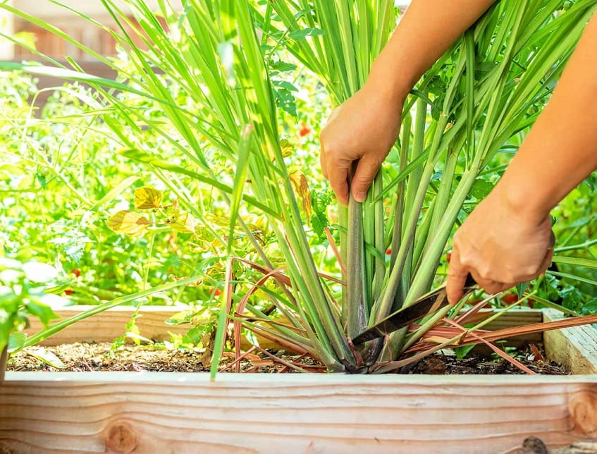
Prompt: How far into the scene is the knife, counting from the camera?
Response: About 117.0 cm.

